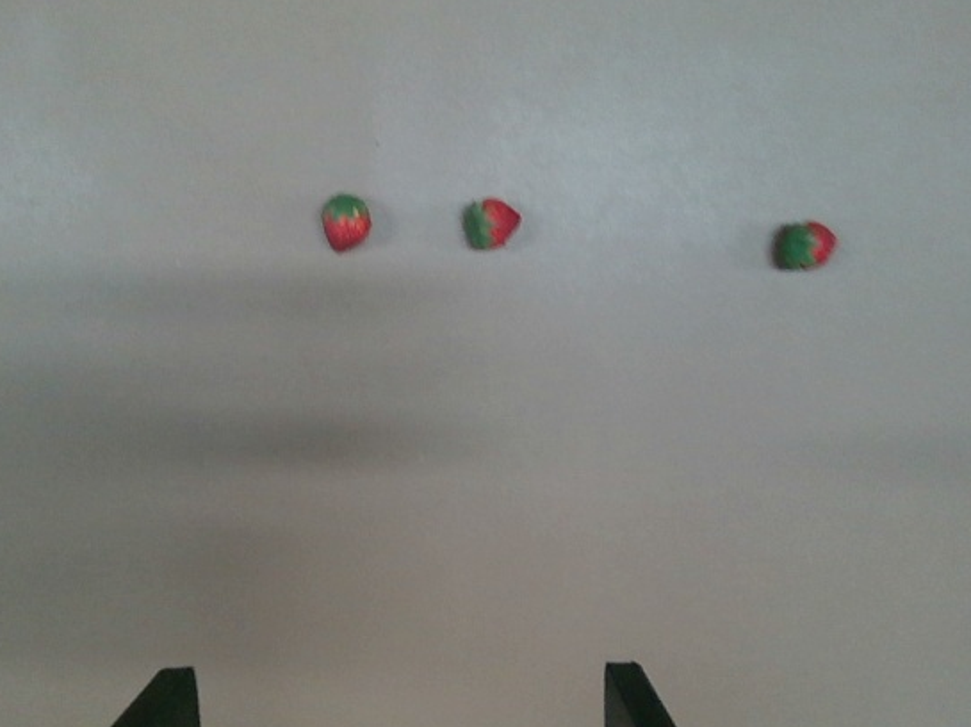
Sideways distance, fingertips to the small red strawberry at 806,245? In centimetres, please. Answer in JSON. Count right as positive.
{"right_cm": 24.0}
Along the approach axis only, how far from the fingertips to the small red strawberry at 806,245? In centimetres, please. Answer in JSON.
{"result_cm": 28.6}
